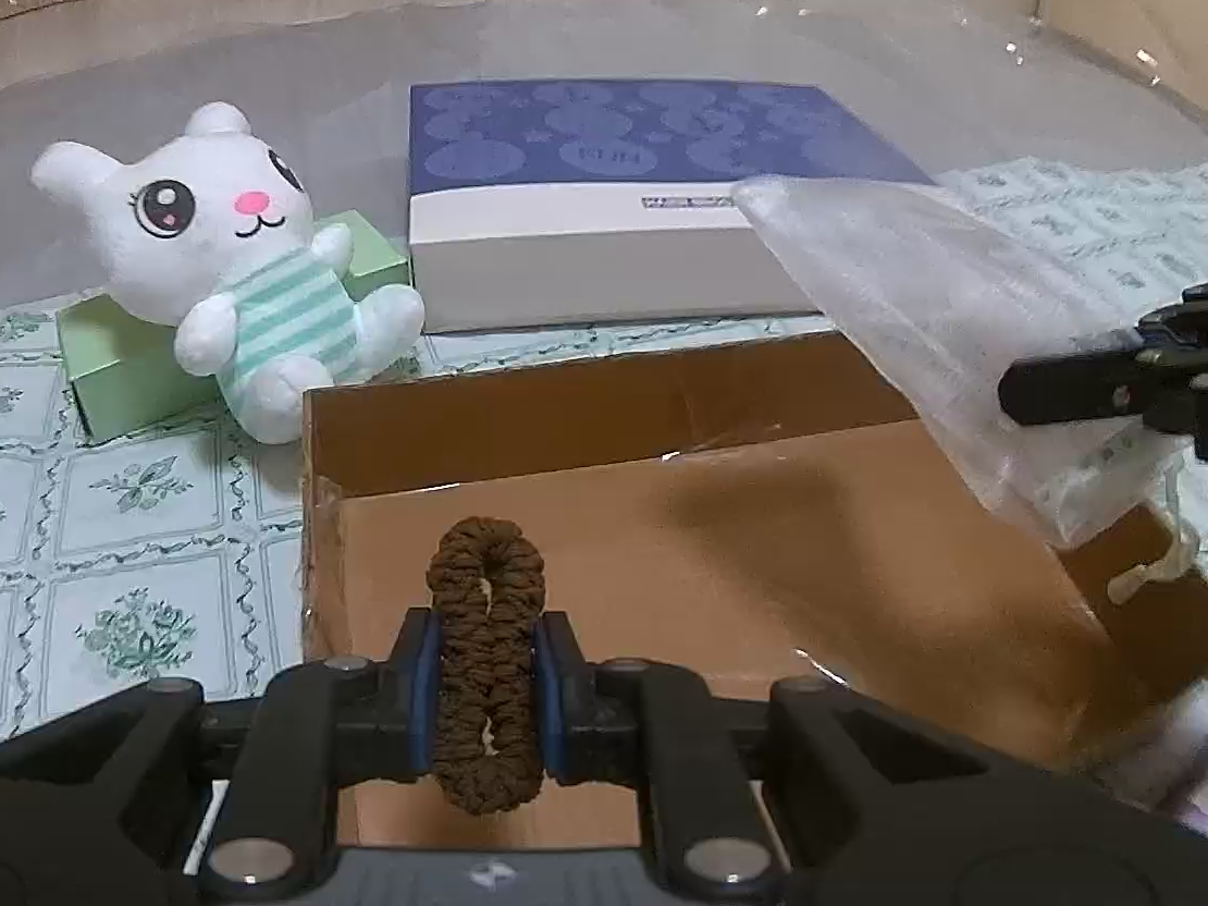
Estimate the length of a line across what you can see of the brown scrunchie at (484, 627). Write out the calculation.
True size ~ 4.8 cm
Edge pixels: (484, 517), (491, 811)
Size in pixels = sqrt((491 - 484)**2 + (811 - 517)**2) = 294 px
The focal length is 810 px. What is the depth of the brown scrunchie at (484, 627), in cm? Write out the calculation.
Depth = focal length * true size / size in pixels = 810 * 4.8 / 294 = 13.2 cm
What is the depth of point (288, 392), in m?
0.333
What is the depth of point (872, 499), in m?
0.344
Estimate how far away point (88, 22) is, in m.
1.272
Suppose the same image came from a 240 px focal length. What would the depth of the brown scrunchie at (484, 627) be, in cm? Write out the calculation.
Depth = focal length * true size / size in pixels = 240 * 4.8 / 294 = 3.9 cm
